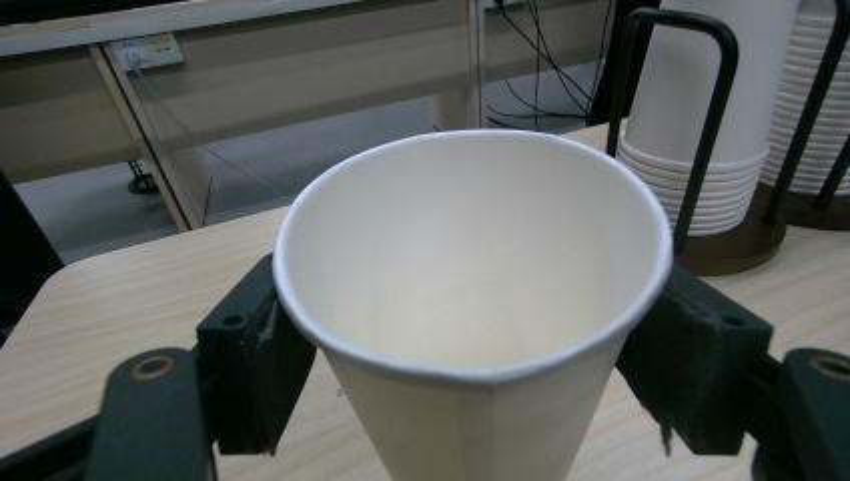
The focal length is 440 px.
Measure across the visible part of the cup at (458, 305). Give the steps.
Actual span ≈ 5.2 cm
Edge pixels: (285, 305), (650, 305)
Span in pixels = 650 - 285 = 365 px
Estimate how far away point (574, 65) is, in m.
1.74
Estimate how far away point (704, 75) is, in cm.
20.8
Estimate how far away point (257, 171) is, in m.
2.07
